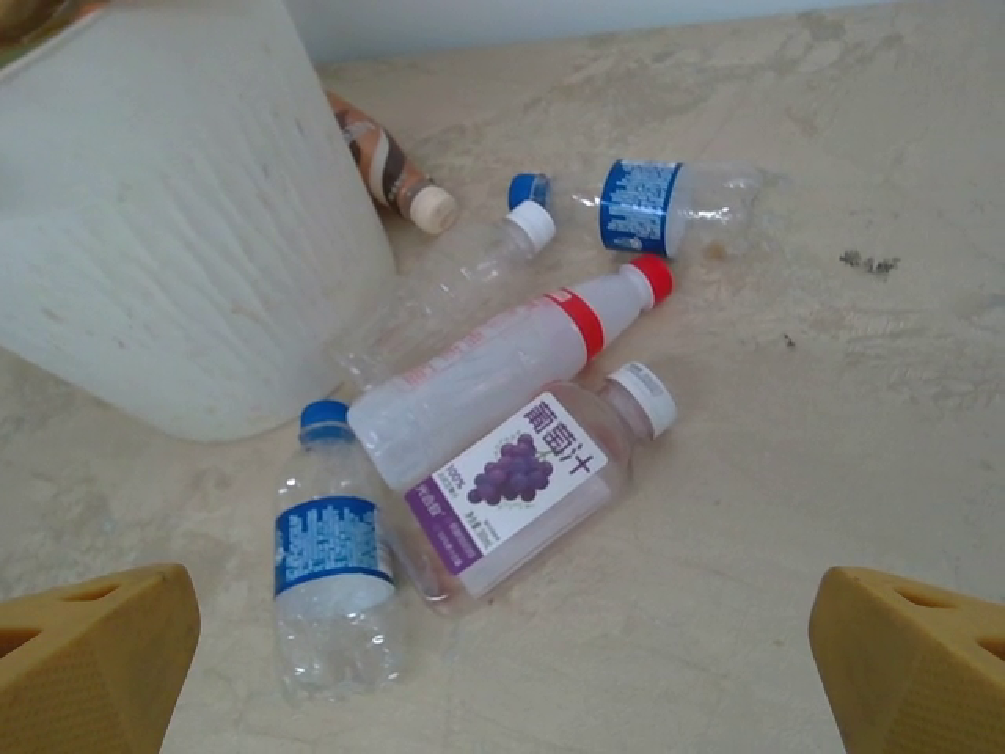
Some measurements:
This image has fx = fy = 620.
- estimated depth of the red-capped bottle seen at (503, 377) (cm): 32.2
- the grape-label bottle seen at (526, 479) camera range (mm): 303
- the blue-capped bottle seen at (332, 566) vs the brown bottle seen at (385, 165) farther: brown bottle
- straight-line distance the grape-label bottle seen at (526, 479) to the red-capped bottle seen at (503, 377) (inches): 2.1
